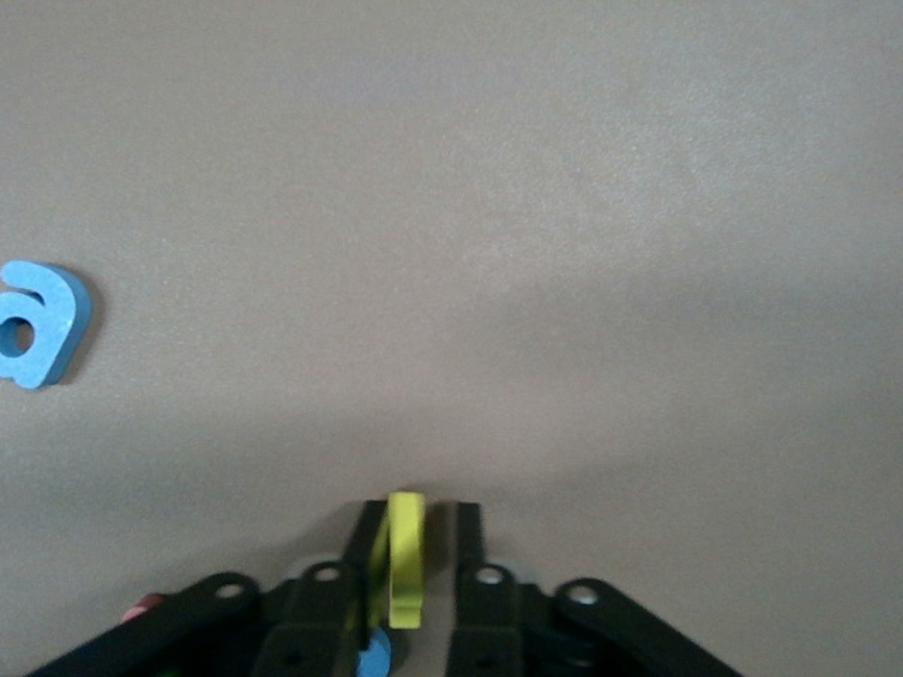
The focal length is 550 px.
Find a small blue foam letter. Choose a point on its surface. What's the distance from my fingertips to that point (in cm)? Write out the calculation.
Where the fingertips would meet: pixel (421, 551), depth ≈ 16.4 cm
Small blue foam letter: pixel (51, 302), depth ≈ 15.0 cm
Ahead = object depth - fingertip depth = 15.0 - 16.4 = -1.4 cm
Right of the fingertips ≈ -10.2 cm
Down from the fingertips ≈ -7.4 cm
Distance = √(ahead² + right² + down²) = √((-1.4)² + (-10.2)² + (-7.4)²) = 12.7 cm
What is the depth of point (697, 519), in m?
0.175
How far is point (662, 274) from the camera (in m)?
0.171
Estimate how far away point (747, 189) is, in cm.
17.2
